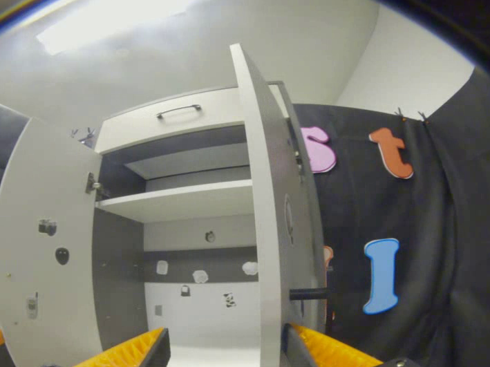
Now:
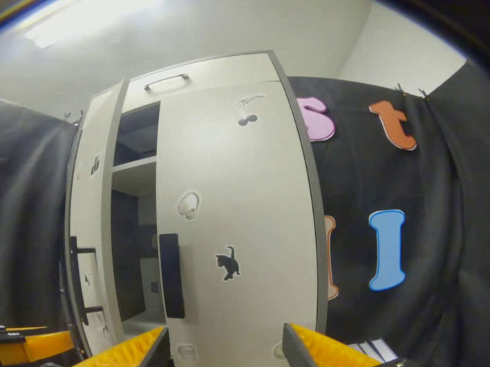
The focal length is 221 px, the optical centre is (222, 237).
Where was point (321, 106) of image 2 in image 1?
[323, 136]
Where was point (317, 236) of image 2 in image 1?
[318, 273]
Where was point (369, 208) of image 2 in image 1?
[365, 238]
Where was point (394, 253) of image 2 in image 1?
[388, 279]
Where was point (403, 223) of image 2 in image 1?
[397, 251]
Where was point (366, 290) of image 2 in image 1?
[360, 314]
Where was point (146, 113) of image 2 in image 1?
[160, 143]
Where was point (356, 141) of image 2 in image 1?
[355, 171]
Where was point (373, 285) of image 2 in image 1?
[367, 309]
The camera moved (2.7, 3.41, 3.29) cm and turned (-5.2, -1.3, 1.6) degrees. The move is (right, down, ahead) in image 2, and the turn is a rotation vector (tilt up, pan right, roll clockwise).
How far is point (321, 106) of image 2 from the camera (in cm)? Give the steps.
In image 1: (323, 136)
Lens distortion: too large to triangulate
Depth by eye ≈ 61.4 cm
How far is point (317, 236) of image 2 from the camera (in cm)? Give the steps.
In image 1: (318, 273)
Lens distortion: too large to triangulate
Depth by eye ≈ 31.6 cm
